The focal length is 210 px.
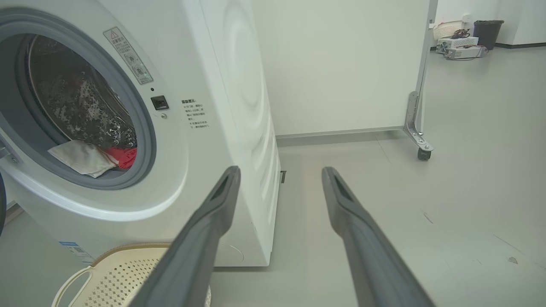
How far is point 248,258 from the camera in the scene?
51.9cm

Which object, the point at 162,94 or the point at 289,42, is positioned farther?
the point at 289,42

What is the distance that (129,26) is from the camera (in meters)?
0.258

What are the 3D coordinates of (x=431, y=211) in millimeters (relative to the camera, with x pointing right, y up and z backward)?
(486, -134, -609)

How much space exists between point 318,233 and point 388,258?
59.6cm

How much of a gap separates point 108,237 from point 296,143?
847 mm

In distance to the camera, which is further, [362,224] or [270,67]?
[270,67]

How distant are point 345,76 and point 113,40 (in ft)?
2.488

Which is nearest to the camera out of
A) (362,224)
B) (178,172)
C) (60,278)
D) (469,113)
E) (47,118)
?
(362,224)

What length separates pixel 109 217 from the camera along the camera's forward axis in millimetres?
465

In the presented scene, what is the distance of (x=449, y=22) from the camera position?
7.420ft

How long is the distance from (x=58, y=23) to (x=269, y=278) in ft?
2.043

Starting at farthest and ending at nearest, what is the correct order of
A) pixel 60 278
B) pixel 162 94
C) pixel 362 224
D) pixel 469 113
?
pixel 469 113 > pixel 60 278 > pixel 162 94 > pixel 362 224

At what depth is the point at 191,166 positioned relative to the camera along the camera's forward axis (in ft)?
1.166

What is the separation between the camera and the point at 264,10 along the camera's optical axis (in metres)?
0.716

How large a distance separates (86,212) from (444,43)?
128.23 inches

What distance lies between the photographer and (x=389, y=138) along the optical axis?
0.964 meters

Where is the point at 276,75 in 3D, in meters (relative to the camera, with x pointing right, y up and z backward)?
(0.024, 0.368, -0.833)

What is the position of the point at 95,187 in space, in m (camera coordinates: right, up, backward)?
(-0.369, -0.044, -0.435)

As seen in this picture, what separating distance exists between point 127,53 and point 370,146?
0.928 m

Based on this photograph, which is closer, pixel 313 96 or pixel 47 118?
pixel 47 118

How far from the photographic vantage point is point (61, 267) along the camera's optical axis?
0.641 m

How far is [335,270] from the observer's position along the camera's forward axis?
52.2 centimetres
